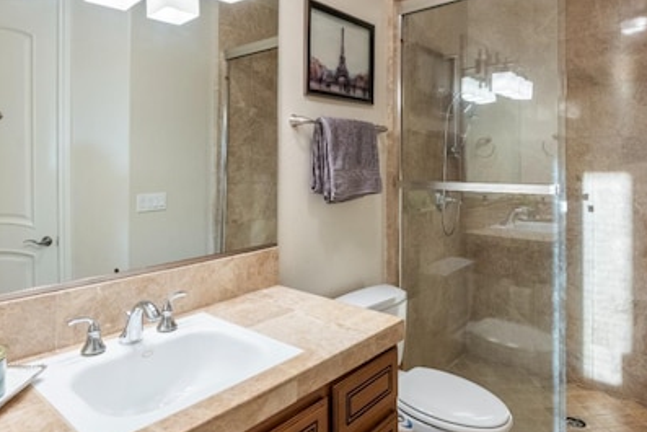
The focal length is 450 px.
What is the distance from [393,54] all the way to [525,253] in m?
1.21

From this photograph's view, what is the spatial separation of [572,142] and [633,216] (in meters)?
0.50

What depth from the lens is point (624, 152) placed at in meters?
2.35

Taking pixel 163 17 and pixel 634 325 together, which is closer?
pixel 163 17

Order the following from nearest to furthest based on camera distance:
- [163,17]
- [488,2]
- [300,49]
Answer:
[163,17] → [300,49] → [488,2]

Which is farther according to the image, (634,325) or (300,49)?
(634,325)

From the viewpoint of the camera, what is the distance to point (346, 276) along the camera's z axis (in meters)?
2.01

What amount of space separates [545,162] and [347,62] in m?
1.00

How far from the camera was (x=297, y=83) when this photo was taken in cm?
173

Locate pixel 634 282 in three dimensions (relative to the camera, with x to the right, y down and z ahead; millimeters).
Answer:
(1658, 357, 2345)

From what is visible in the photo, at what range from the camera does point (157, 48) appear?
4.42 feet

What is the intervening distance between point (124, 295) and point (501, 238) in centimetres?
188

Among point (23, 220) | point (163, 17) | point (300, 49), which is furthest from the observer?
point (300, 49)

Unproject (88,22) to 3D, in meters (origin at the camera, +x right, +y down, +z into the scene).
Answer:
(-0.60, -0.50, 1.20)

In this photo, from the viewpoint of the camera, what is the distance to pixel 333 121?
5.80ft

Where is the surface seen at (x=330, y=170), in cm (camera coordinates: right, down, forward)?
(3, -17, 173)

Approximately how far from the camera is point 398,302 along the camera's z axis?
193cm

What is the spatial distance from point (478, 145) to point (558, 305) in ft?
2.86

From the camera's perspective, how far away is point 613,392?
2395 millimetres

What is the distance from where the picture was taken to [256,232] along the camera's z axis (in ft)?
5.29

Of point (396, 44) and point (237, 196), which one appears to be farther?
point (396, 44)

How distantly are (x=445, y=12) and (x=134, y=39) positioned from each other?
4.96 ft

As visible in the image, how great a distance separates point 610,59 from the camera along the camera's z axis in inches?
94.0
